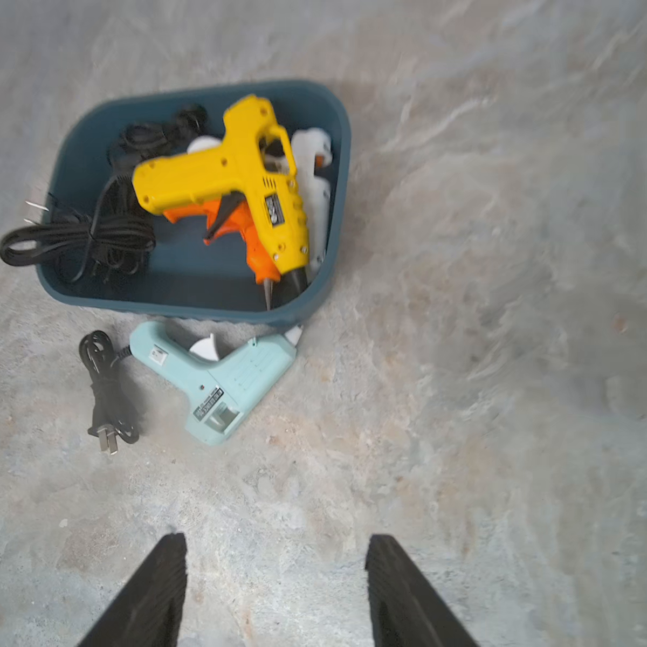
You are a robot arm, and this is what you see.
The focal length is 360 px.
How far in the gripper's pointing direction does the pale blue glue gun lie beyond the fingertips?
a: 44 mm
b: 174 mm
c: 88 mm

b: 174 mm

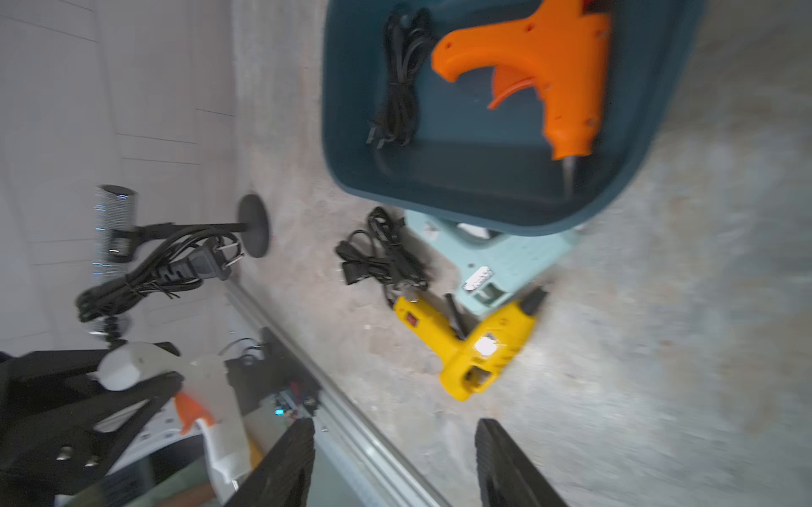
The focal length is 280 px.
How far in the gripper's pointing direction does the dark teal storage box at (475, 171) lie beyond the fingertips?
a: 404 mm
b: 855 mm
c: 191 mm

c: 191 mm

